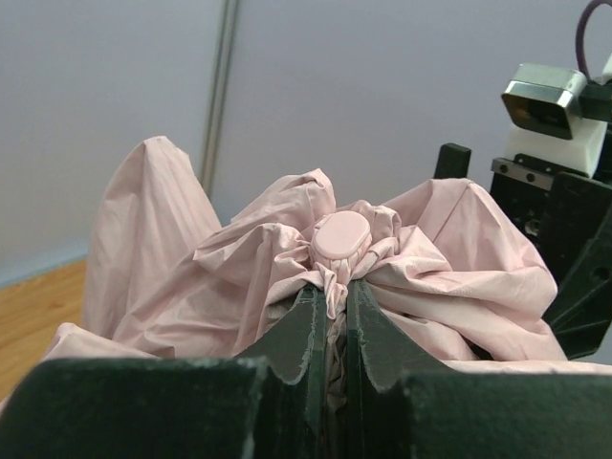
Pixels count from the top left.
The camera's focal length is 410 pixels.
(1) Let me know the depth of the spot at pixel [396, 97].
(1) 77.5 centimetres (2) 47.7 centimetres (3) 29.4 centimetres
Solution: 1
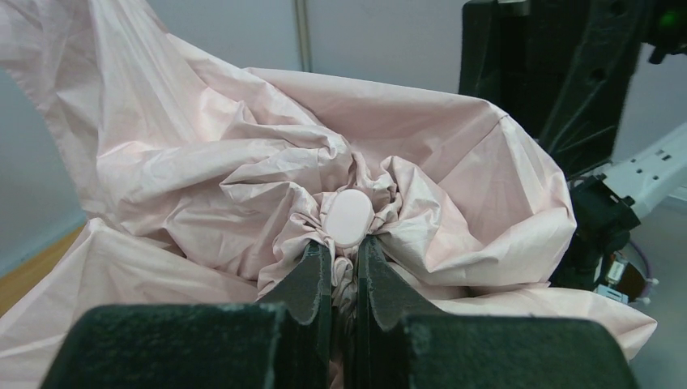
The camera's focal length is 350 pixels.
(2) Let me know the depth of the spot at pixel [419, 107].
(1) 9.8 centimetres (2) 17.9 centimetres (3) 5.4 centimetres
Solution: 2
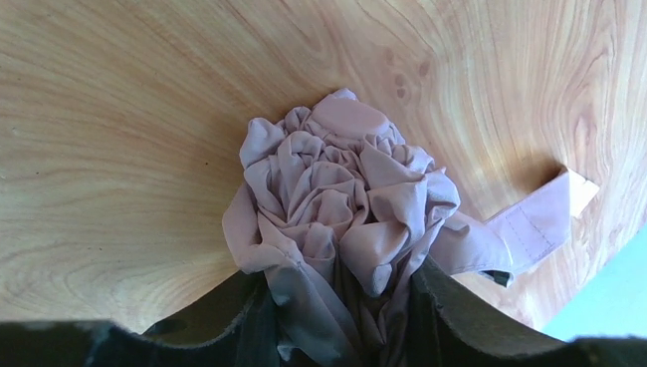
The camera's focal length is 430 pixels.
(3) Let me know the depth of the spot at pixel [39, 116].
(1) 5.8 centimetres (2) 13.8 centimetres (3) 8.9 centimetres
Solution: 3
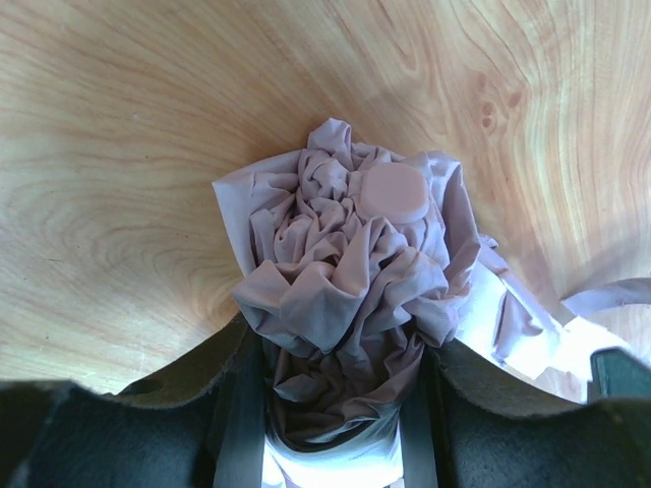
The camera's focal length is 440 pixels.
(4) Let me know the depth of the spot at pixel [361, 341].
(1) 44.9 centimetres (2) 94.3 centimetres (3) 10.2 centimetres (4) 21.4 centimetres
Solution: 3
